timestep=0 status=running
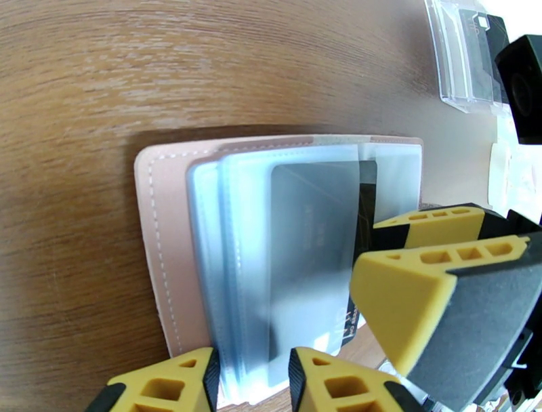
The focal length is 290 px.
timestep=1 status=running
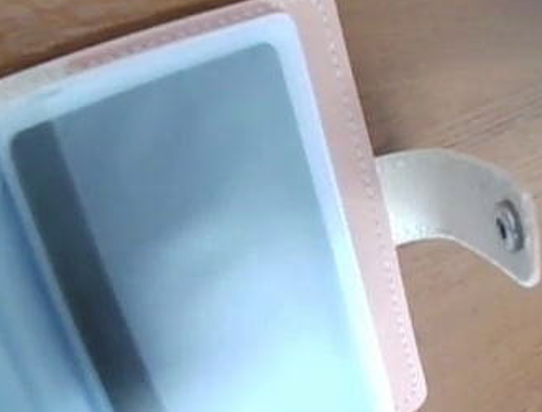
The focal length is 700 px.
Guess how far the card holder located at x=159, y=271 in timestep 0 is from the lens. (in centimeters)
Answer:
around 7.1 centimeters
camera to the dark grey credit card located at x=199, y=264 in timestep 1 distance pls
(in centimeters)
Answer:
around 12.2 centimeters
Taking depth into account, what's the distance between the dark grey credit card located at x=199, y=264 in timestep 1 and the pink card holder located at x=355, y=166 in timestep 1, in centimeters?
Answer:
around 4.2 centimeters
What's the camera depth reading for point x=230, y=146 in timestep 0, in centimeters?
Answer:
around 7.5 centimeters
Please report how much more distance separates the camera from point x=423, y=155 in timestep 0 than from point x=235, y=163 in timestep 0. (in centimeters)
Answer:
around 8.7 centimeters
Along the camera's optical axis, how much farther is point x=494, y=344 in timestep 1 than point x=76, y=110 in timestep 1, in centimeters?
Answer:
around 7.6 centimeters
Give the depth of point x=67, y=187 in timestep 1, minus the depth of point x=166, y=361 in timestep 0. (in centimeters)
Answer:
3.7 centimeters
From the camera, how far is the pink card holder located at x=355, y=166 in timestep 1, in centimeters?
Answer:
around 14.4 centimeters
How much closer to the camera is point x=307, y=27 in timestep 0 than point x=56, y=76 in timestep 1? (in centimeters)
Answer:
2.4 centimeters
